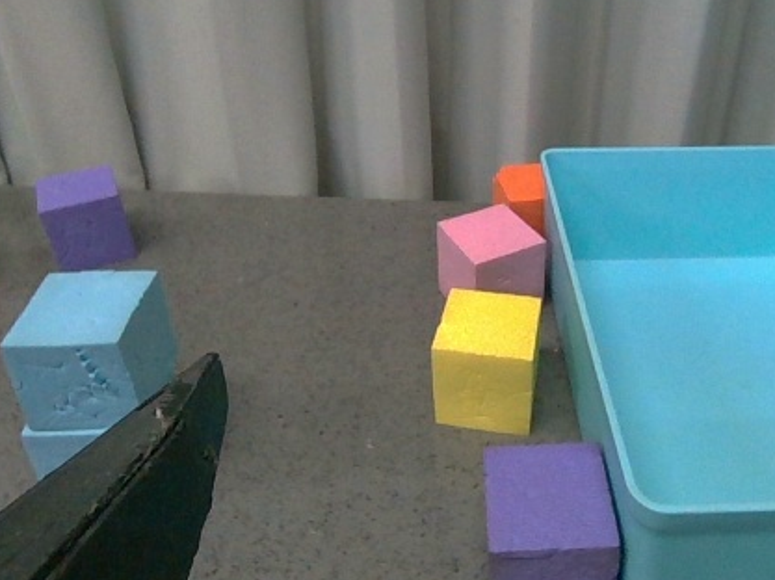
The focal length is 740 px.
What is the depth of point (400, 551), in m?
0.386
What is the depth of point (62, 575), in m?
0.065
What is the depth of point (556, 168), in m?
0.576
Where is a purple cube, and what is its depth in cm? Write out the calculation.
Pixel: (551, 527)
Opposite edges: (487, 538), (617, 532)
Apparent span = sqrt((617 - 487)^2 + (538 - 532)^2) = 130 px
Actual span: about 5.8 cm
Distance = focal length * actual span / apparent span = 740 * 5.8 / 130 = 33.0 cm
